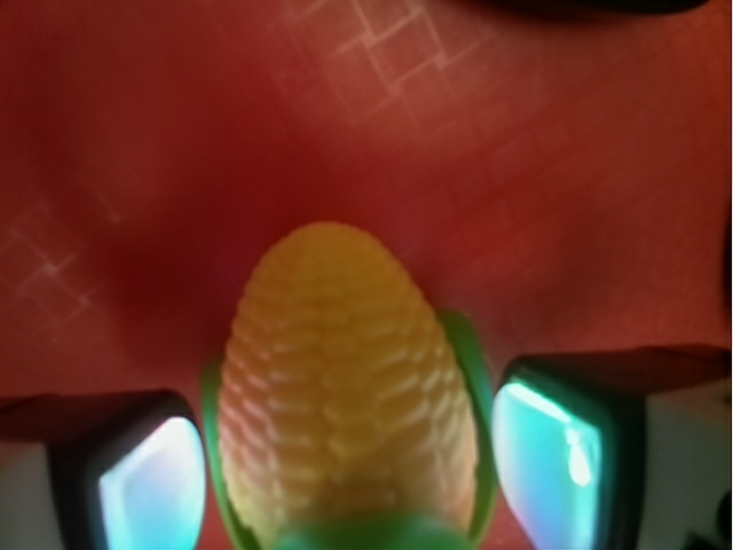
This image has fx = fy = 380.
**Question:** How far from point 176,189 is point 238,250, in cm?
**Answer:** 1.5 cm

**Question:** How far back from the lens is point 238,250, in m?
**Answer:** 0.070 m

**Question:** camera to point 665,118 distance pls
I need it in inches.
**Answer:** 2.7 in

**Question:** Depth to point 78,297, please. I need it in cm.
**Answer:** 7.0 cm

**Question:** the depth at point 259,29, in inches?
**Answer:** 2.2 in

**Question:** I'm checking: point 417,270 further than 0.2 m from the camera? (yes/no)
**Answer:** no

